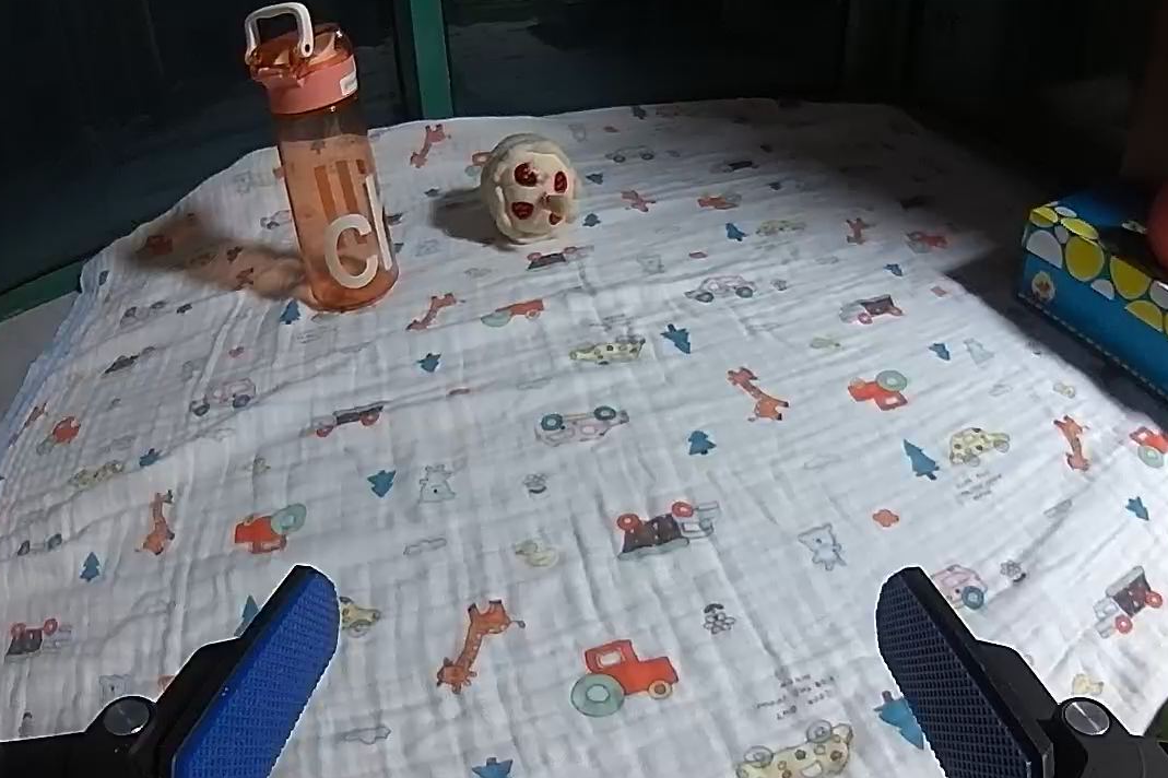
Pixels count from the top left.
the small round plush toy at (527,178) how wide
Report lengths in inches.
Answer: 3.0 inches
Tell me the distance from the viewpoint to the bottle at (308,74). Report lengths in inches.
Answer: 14.7 inches
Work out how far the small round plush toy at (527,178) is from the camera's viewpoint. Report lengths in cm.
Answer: 51.6 centimeters
